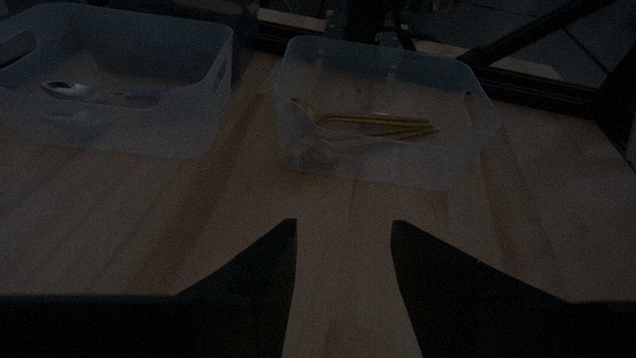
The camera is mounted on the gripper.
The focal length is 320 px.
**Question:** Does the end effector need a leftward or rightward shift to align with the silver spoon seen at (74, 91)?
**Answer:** Left, judging by the image.

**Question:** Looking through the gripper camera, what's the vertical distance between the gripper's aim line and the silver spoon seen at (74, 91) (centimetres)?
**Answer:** Jog 3.1 cm up.

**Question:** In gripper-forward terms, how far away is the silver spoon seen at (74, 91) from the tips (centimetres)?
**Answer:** 23.7 cm along the approach axis.

